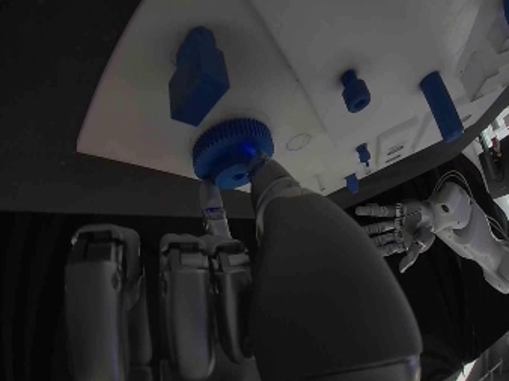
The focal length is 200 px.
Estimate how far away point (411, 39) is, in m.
0.071
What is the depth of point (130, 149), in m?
0.114
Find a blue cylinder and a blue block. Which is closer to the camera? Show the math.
Blue cylinder: at (432, 86), depth ~ 9.5 cm
Blue block: at (199, 80), depth ~ 5.8 cm
Comparison: 5.8 < 9.5
Answer: blue block
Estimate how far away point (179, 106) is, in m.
0.065
